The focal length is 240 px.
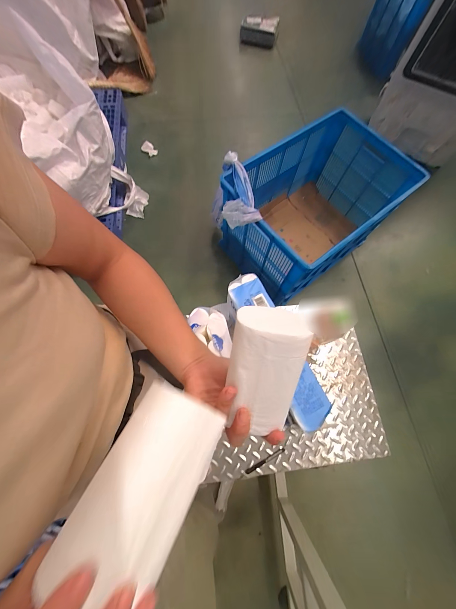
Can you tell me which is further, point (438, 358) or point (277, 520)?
point (438, 358)

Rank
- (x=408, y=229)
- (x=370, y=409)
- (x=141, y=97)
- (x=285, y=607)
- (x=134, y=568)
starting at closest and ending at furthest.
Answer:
(x=134, y=568) < (x=370, y=409) < (x=285, y=607) < (x=408, y=229) < (x=141, y=97)

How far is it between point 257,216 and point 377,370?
3.447 ft

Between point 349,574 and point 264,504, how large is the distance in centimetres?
38.7

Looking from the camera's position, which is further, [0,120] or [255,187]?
[255,187]

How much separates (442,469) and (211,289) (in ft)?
5.48

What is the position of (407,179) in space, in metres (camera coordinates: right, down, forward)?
(0.864, -0.601, 1.153)

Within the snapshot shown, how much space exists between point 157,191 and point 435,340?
189.6 cm

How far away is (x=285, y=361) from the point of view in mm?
219

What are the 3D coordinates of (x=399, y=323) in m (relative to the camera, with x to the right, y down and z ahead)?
(0.988, 0.108, 1.376)

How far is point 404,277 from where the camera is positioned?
146.1 centimetres

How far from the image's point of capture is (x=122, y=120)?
1.67m

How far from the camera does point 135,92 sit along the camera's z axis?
1854 millimetres

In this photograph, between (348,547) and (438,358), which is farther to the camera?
(438,358)

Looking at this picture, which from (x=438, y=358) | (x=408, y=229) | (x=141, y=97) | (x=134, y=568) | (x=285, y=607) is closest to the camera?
(x=134, y=568)

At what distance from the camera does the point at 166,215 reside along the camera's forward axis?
154.8cm

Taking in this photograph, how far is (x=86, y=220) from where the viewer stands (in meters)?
0.25

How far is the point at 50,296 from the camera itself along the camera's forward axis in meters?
0.19

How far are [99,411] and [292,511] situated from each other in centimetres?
91.1

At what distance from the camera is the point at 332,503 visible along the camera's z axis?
1081 millimetres

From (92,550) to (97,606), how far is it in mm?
27

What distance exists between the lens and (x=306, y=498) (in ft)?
3.64

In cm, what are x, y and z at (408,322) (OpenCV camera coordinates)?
(104.4, 10.3, 138.2)
